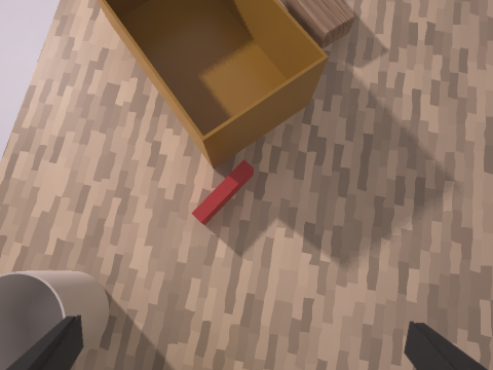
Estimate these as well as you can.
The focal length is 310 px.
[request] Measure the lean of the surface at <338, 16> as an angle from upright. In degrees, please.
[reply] 90 deg
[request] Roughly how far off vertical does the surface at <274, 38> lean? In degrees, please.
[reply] 0 deg
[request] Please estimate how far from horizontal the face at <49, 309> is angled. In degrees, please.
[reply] 0 deg
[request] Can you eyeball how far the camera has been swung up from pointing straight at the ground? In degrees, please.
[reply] 13 deg
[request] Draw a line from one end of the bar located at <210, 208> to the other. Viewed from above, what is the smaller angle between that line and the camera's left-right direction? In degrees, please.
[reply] 47 deg
